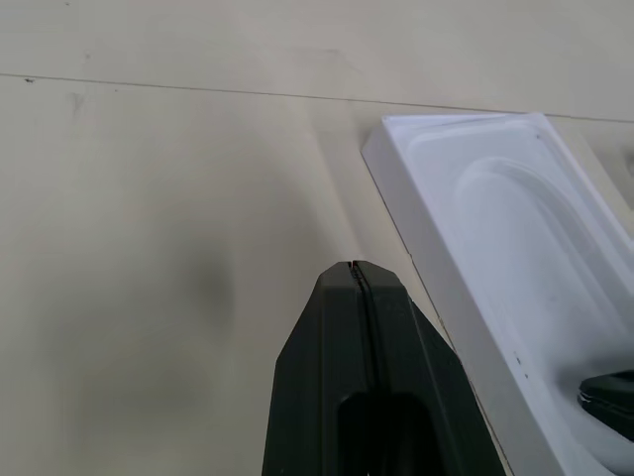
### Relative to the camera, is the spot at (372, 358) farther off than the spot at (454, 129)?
Nope

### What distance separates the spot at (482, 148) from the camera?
171 mm

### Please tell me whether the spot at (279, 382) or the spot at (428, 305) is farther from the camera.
The spot at (428, 305)

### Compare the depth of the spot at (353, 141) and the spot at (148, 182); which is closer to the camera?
The spot at (148, 182)

